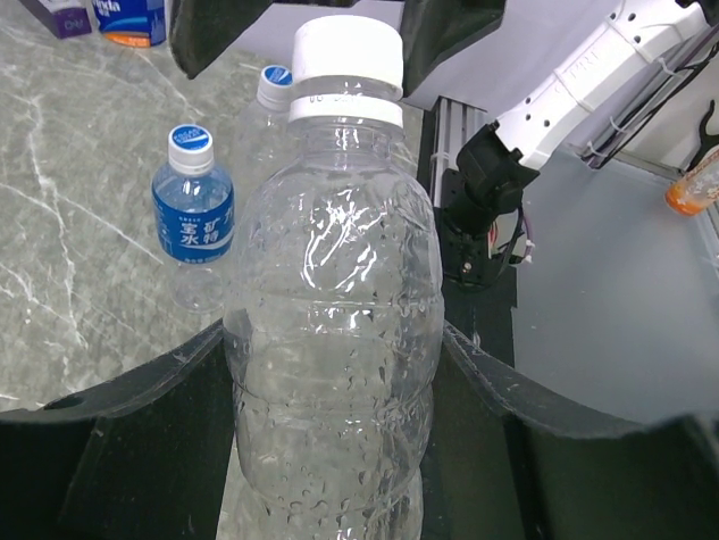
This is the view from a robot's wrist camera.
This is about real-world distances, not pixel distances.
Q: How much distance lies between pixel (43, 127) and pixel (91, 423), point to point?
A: About 62cm apart.
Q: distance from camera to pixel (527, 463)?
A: I'd estimate 6cm.
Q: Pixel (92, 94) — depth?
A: Depth: 59cm.
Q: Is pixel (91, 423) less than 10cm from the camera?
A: Yep.
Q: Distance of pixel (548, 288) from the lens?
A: Estimated at 61cm.
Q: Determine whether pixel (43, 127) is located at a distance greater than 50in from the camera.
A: Nope.
